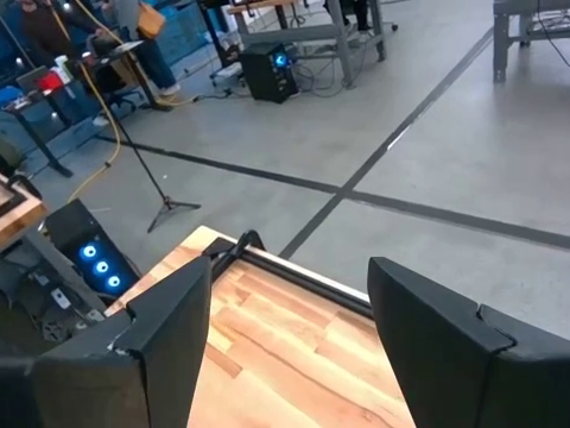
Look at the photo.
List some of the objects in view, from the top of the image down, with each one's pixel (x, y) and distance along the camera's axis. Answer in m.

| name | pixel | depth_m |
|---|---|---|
| gray metal workbench | [335, 31] | 3.310 |
| black desk | [125, 51] | 4.293 |
| black computer tower | [267, 69] | 3.692 |
| red object | [51, 81] | 3.940 |
| black desk | [49, 98] | 4.181 |
| black tripod stand | [169, 205] | 2.930 |
| black computer tower | [71, 228] | 1.998 |

